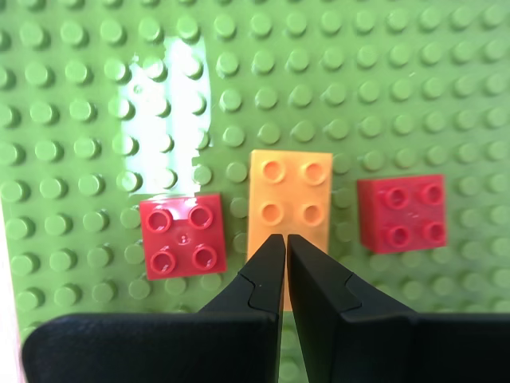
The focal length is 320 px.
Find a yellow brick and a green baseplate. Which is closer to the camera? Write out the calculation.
Yellow brick: pixel (291, 206), depth ≈ 12.7 cm
Green baseplate: pixel (446, 96), depth ≈ 15.5 cm
Comparison: 12.7 < 15.5
Closer to the camera: yellow brick
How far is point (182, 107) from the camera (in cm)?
14.7
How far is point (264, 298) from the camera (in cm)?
6.3
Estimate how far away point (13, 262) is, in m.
0.14
